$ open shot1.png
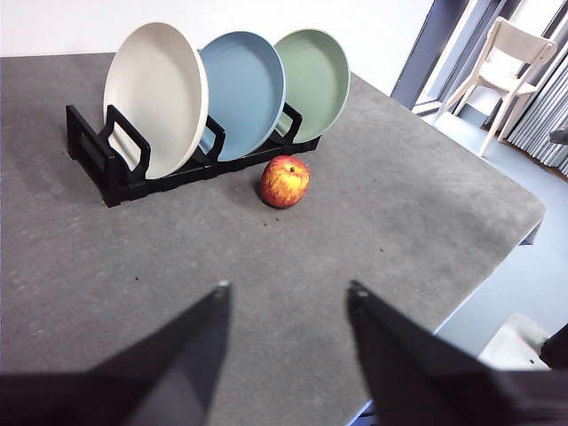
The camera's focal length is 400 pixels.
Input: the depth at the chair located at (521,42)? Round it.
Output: about 2.77 metres
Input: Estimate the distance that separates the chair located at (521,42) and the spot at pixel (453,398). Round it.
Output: about 3.34 metres
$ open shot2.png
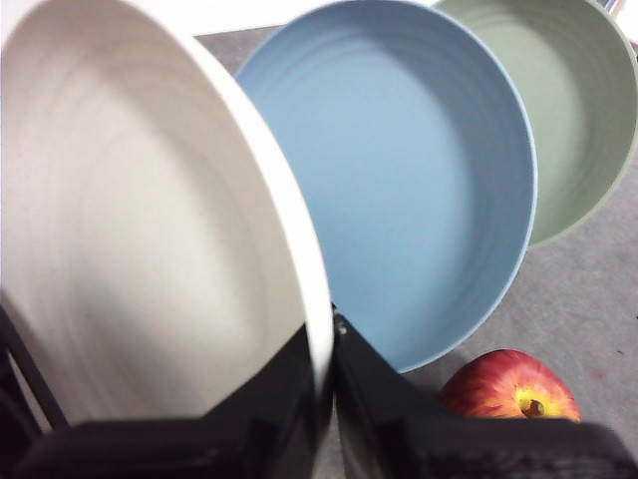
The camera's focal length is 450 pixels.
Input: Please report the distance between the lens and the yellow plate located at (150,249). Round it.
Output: about 0.17 metres
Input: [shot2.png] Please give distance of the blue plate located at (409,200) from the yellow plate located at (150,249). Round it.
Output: about 0.13 metres
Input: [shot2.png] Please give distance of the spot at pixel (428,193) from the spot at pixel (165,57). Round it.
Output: about 0.15 metres
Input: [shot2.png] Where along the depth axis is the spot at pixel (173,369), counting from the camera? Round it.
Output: about 0.18 metres
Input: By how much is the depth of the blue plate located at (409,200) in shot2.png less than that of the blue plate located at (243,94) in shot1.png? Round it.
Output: 0.38 metres
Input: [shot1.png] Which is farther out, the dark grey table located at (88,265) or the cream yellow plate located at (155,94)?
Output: the cream yellow plate
